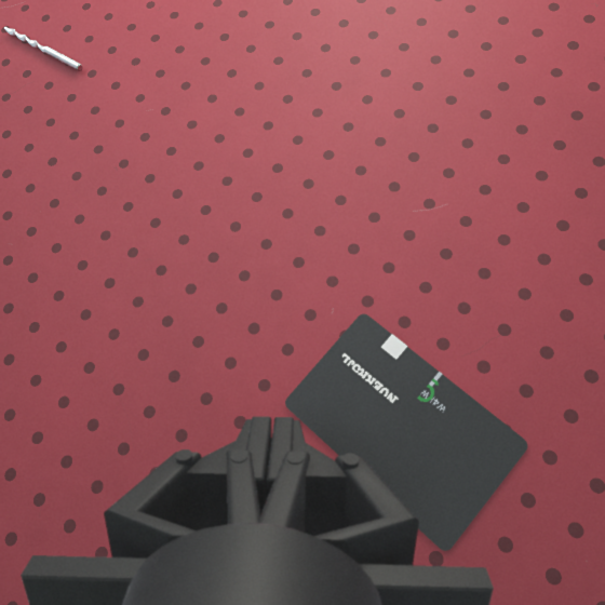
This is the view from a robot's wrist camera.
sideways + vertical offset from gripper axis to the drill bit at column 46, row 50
Left by 144 mm; up by 130 mm
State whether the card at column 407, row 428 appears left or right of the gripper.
Right
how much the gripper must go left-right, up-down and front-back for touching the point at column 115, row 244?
Left by 87 mm; up by 36 mm; forward by 110 mm
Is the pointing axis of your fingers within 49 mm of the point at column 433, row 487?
No
